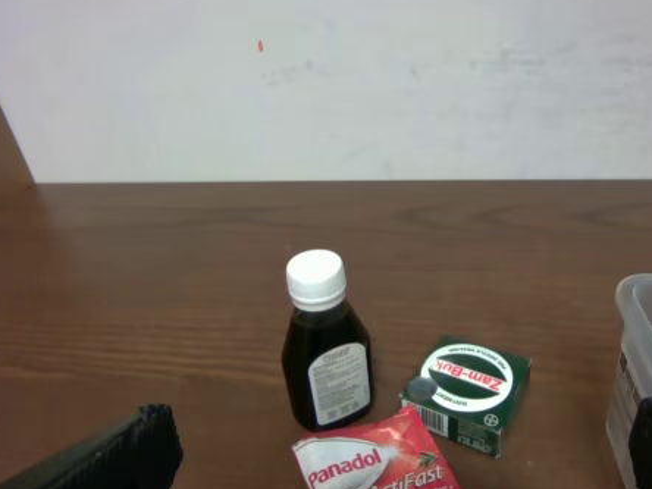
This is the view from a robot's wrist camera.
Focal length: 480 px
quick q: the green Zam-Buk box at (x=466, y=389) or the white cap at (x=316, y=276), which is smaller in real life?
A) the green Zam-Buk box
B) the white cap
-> B)
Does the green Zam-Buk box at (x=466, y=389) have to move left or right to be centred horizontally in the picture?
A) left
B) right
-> A)
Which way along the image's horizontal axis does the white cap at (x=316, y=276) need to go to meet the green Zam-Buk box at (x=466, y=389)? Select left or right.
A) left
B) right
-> B)
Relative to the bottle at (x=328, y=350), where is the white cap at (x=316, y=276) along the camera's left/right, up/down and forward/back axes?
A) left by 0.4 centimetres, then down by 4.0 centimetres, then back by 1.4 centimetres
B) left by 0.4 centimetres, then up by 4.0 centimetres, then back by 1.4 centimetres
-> B)
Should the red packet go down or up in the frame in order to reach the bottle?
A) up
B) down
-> A)
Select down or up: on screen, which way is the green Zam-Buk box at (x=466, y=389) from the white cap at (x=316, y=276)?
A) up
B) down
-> B)
